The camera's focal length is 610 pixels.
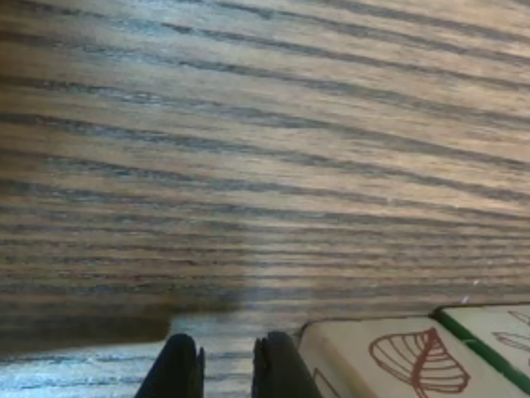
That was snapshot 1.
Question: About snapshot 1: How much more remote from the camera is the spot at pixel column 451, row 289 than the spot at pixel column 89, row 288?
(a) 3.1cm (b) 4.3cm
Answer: (a)

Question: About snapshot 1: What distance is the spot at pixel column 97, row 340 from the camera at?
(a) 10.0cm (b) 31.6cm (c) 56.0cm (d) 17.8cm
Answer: (a)

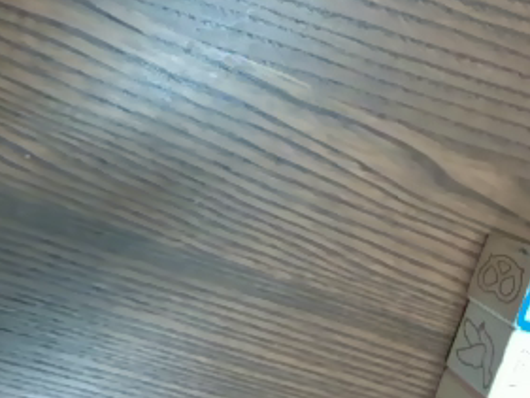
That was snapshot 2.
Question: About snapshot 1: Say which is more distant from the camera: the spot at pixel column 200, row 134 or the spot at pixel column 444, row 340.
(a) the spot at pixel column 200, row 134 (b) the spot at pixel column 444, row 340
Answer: (b)

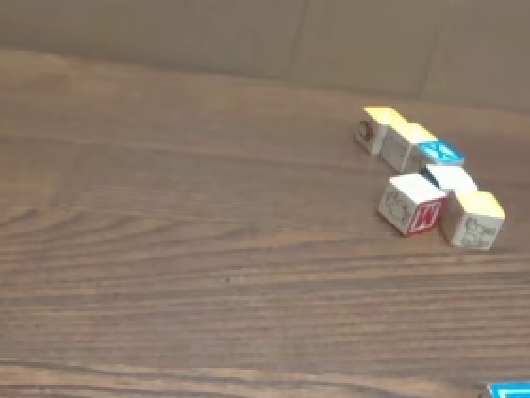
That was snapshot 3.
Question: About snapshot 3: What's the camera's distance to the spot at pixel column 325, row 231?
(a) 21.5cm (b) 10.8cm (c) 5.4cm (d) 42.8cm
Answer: (d)

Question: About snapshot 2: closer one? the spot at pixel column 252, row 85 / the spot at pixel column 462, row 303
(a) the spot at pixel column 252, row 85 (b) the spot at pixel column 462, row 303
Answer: (a)

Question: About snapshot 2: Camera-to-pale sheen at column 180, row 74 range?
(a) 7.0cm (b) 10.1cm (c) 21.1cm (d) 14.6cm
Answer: (c)

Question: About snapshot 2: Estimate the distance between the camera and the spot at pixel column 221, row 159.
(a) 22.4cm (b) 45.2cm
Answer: (a)

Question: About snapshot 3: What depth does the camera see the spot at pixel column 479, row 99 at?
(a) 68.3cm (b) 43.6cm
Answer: (a)

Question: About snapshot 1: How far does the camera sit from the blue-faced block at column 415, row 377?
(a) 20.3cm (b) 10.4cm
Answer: (b)

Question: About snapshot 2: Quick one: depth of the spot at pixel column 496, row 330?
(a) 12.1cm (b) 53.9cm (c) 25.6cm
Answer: (c)

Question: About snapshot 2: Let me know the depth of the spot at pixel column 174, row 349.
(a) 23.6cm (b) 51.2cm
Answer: (a)

